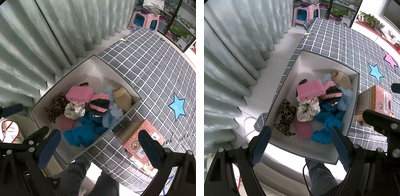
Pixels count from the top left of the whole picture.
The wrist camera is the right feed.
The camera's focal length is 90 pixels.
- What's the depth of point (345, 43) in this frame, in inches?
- 15.8 inches
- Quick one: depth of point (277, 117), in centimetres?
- 26.6 centimetres
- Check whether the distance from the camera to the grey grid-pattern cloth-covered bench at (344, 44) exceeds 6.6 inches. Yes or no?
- yes
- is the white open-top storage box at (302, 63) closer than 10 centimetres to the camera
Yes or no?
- no
